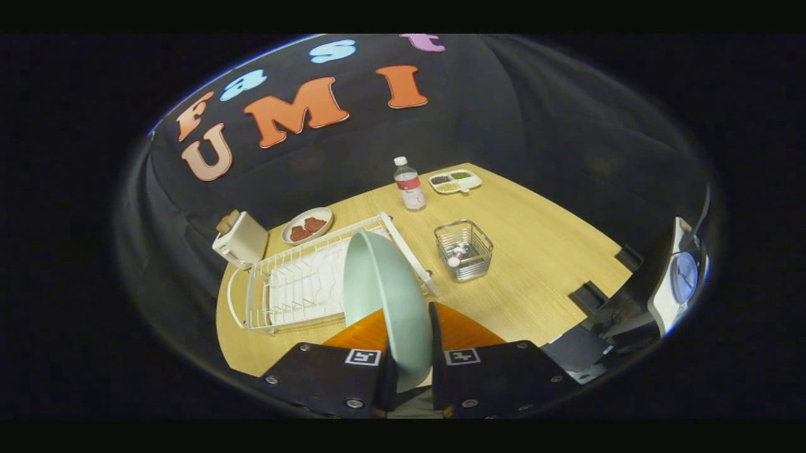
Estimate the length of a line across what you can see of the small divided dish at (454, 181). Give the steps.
True span ~ 17.1 cm
Edge pixels: (429, 182), (481, 180)
Span in pixels = sqrt((481 - 429)**2 + (182 - 180)**2) = 52 px
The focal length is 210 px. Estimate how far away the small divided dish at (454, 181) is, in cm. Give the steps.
Distance from the camera = focal length * true span / span in pixels = 210 * 17.1 / 52 = 69.1 cm
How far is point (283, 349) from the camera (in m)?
0.313
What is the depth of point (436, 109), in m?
0.661
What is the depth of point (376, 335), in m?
0.095
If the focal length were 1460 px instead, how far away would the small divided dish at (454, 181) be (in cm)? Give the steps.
Distance from the camera = focal length * true span / span in pixels = 1460 * 17.1 / 52 = 480.1 cm
